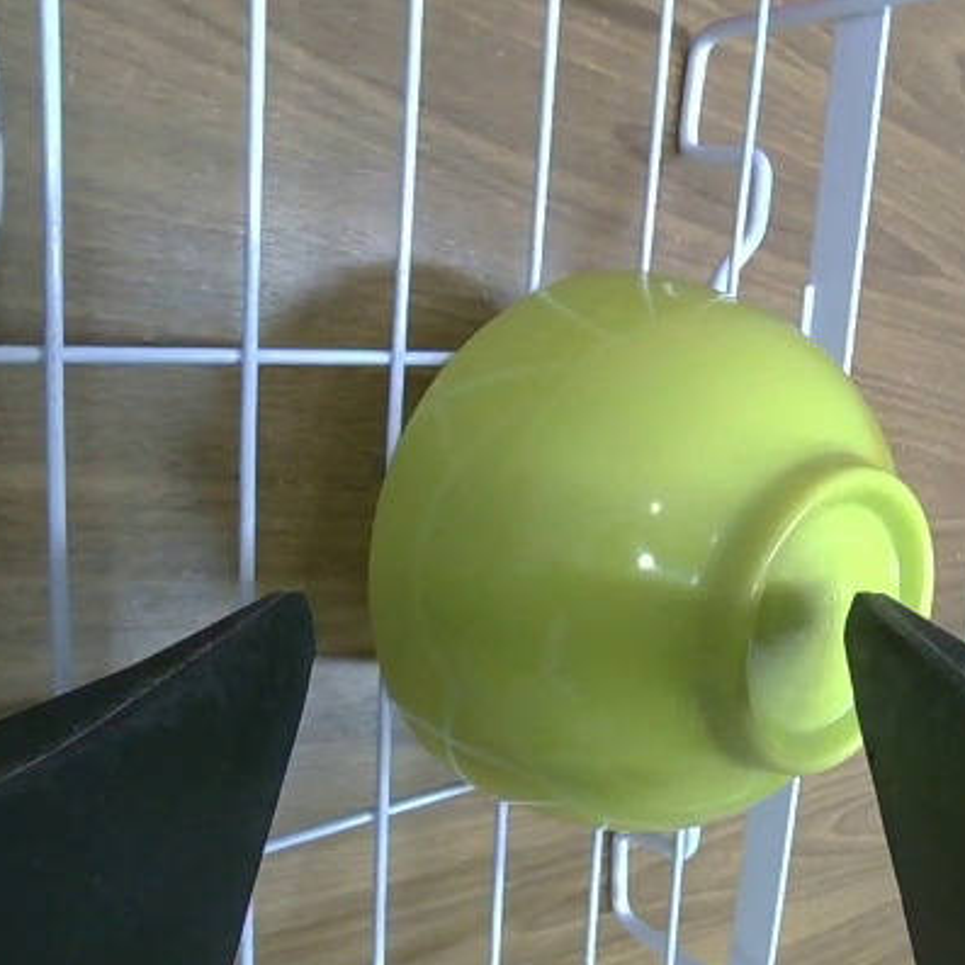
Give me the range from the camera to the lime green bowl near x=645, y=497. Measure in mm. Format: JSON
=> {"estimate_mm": 139}
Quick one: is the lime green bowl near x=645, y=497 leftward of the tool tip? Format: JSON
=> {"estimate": false}
